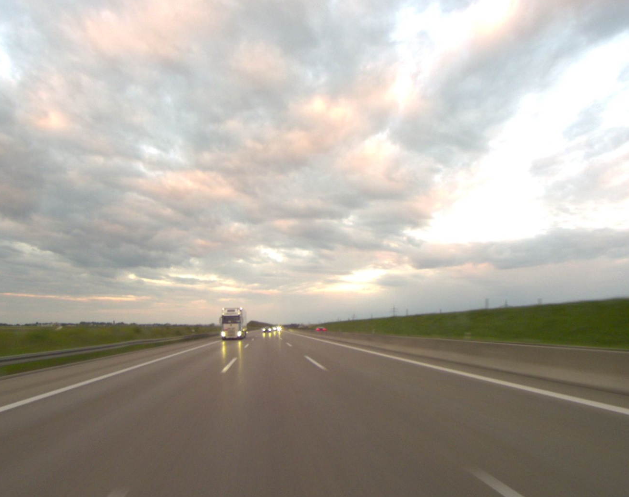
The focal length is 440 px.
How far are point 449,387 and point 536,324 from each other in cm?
4556

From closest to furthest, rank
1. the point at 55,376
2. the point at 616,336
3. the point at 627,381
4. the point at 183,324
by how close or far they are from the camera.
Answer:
the point at 627,381, the point at 55,376, the point at 616,336, the point at 183,324

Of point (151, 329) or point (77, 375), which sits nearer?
point (77, 375)

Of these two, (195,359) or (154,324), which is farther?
(154,324)

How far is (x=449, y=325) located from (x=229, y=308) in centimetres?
3784

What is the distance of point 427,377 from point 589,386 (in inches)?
165

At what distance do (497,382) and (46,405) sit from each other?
36.6ft

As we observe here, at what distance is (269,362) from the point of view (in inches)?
759

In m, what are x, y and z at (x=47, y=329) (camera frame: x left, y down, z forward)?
(14.77, 4.35, 21.99)

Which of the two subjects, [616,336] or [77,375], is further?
[616,336]

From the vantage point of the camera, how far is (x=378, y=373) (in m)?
14.3

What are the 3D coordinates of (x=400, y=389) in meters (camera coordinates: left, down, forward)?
(-2.10, 3.54, 10.87)

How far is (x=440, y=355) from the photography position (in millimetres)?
17641

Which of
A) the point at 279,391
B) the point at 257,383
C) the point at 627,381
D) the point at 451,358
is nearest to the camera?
the point at 627,381

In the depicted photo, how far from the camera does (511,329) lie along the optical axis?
54.6m

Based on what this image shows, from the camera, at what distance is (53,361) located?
1715cm

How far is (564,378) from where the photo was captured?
10.6 meters

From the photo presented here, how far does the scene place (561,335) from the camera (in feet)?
147

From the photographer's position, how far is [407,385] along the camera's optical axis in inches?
455

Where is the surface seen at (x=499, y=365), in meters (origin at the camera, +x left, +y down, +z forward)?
(-5.35, 3.53, 13.38)

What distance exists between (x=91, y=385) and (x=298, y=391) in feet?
21.4

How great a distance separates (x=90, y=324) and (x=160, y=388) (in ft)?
70.4

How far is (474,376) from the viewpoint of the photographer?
42.5 feet
